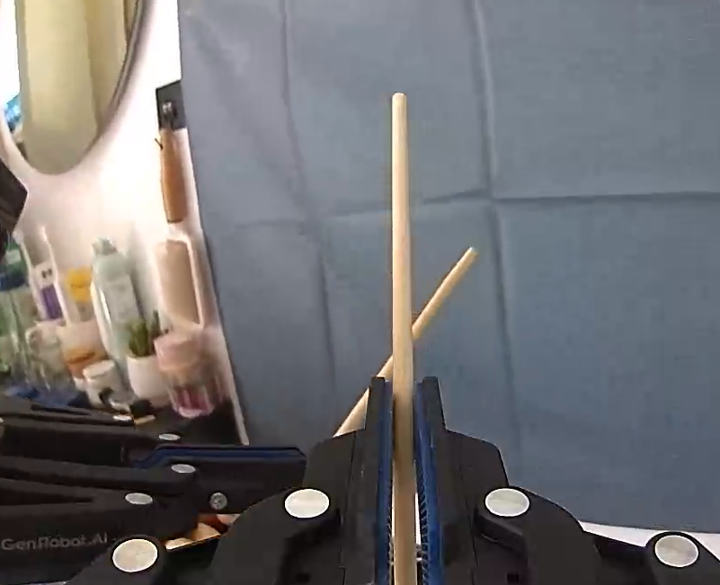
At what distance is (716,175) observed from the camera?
1.077 feet

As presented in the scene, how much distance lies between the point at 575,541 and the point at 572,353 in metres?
0.388

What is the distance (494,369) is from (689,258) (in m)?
0.195

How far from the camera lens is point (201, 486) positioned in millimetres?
147

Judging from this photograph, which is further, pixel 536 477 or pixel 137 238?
pixel 137 238

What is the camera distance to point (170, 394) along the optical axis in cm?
69.5

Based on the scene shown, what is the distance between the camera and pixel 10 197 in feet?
0.491

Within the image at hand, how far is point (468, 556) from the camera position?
7.3 cm

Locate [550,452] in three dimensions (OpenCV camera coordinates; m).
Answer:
(0.170, 0.147, 0.466)

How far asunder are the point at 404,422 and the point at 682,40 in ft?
1.188

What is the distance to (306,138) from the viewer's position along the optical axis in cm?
53.0

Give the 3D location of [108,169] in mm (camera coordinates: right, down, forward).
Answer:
(-381, -180, 759)

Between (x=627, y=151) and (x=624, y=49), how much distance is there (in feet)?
0.252

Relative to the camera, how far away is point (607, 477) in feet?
1.442

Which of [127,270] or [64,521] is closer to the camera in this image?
[64,521]

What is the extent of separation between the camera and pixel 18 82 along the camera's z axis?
0.899m

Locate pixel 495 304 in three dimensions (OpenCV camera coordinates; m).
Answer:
(0.114, 0.010, 0.458)

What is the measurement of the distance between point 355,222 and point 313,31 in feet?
0.630

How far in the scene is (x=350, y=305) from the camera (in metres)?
0.552

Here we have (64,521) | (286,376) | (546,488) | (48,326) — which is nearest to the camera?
(64,521)

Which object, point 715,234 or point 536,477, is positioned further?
point 536,477

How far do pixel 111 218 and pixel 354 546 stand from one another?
2.673 feet

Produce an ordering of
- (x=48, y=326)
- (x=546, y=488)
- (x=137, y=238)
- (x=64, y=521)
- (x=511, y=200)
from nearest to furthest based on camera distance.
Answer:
(x=64, y=521) → (x=511, y=200) → (x=546, y=488) → (x=137, y=238) → (x=48, y=326)
